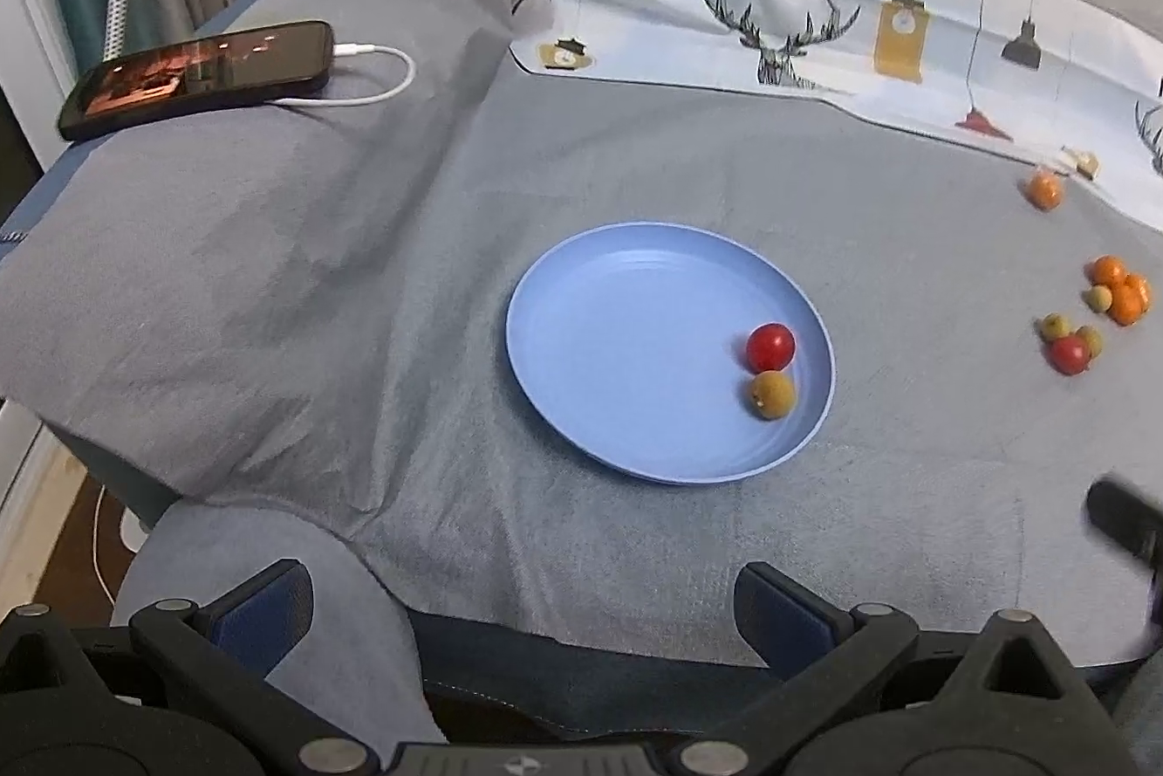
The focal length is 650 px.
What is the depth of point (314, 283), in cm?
31.3
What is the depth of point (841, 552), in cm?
32.0
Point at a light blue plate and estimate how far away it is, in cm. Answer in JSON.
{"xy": [617, 351], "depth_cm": 38.8}
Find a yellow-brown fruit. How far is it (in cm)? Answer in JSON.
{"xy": [771, 394], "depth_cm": 35.3}
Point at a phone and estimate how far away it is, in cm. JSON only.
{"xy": [198, 76], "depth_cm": 29.0}
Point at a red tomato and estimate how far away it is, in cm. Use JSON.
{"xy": [771, 346], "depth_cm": 36.7}
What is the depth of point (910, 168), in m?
0.51
